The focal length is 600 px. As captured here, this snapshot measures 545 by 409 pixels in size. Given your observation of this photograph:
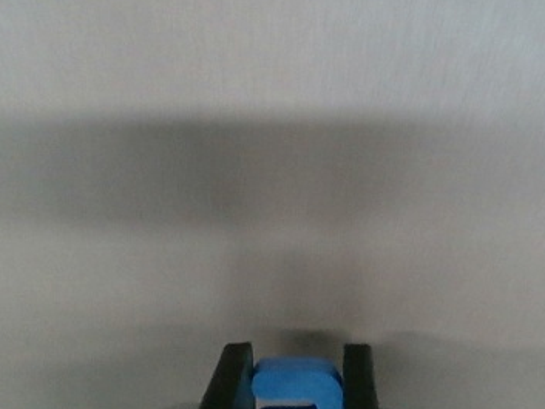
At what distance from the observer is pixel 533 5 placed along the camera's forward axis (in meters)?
0.141

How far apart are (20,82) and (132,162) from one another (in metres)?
0.037

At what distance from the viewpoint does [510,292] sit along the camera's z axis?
15.6 centimetres

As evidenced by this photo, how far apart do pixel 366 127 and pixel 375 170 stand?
1.2 centimetres

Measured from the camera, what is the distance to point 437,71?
0.486 ft

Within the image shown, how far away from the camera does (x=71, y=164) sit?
0.551 feet

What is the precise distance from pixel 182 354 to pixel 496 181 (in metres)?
0.098

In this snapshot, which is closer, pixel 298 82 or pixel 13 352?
pixel 298 82

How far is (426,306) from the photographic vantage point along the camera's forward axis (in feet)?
0.525

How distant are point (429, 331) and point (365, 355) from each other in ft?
0.070

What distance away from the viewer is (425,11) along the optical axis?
146mm

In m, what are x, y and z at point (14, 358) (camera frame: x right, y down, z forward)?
(-0.072, 0.043, 0.181)

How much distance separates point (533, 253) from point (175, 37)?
11.0 cm

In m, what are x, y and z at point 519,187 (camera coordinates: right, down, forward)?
(0.065, -0.004, 0.150)

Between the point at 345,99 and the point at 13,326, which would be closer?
the point at 345,99

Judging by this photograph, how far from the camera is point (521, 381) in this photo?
160 millimetres

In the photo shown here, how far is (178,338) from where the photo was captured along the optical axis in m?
0.173

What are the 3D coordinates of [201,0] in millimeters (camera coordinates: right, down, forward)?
(-18, -53, 154)

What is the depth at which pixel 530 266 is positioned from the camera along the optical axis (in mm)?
154

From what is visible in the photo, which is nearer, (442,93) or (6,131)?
(442,93)

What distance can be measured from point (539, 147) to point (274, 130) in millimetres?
69
